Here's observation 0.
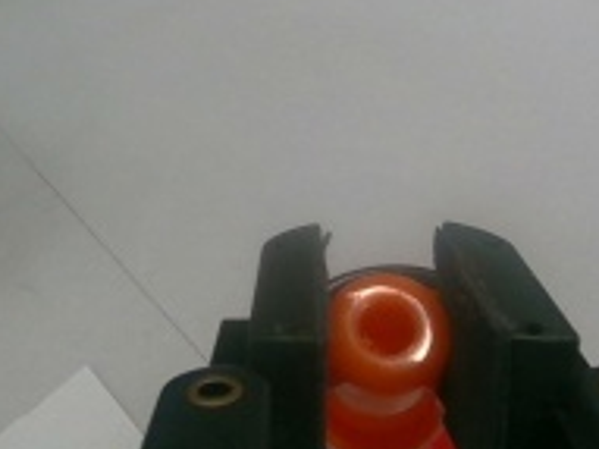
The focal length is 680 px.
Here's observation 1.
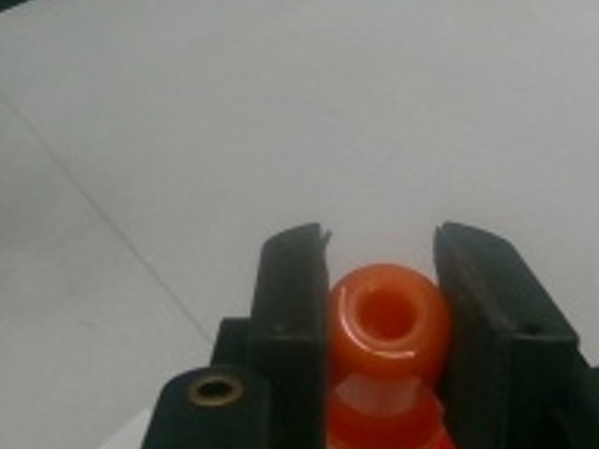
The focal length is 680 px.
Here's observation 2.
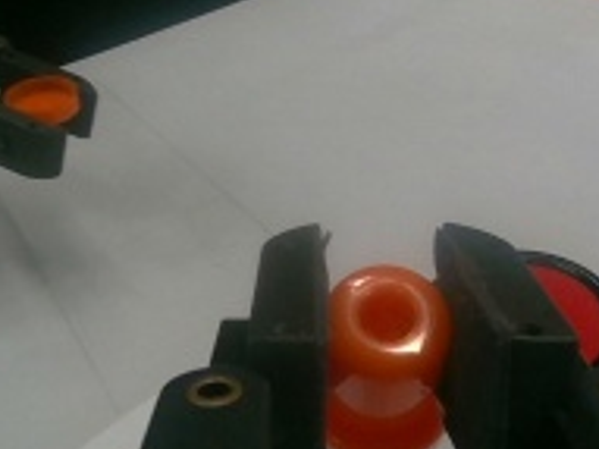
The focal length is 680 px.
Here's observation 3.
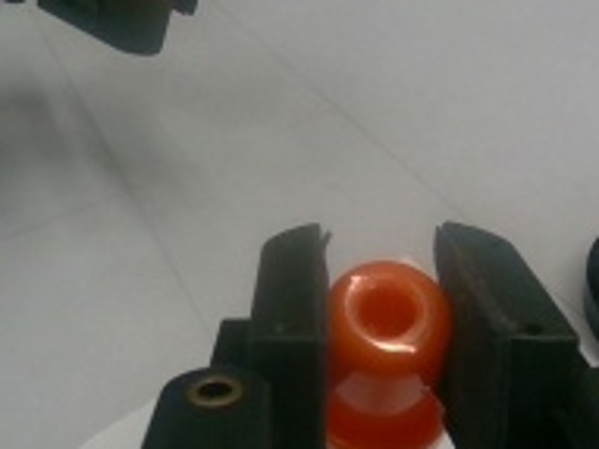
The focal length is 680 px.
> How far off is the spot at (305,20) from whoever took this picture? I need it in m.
0.358 m
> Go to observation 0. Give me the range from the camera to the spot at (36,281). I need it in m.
0.230 m
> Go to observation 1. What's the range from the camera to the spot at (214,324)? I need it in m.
0.218 m
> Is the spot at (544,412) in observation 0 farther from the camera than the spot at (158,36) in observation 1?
nope
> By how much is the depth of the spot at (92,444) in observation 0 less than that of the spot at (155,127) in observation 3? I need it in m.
0.115 m
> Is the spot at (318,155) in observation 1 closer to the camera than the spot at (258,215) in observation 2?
yep
